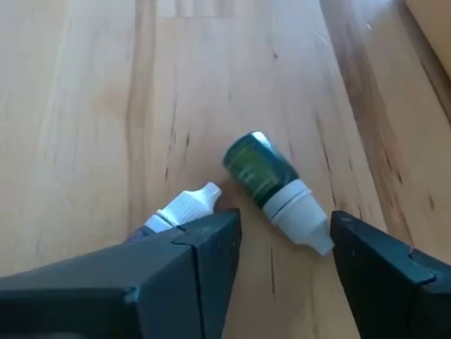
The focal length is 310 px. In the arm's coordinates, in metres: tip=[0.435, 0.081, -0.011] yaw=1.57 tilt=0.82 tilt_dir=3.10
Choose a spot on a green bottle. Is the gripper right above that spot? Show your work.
Green bottle: at (272, 189)
Spot straight below the gripper: (290, 221)
Error right in the picture ~ -0.008 m
Error up in the picture ~ 0.005 m
Picture right, in the arm's axes = (cos(yaw), sin(yaw)) = (cos(1.57), sin(1.57)) = (0.001, 1.000)
Picture up, in the arm's axes = (-sin(yaw), cos(yaw)) = (-1.000, 0.001)
Move = error right * picture right + error up * picture up = -0.008 * (0.001, 1.000) + 0.005 * (-1.000, 0.001) = (-0.005, -0.008) m
Target = tip + move = (0.435, 0.081) + (-0.005, -0.008) = (0.430, 0.073) m
Distance to move = sqrt((-0.005)**2 + (-0.008)**2) = 0.009 m
Lined up (within 0.02 m)? 0.009 < 0.02, so yes
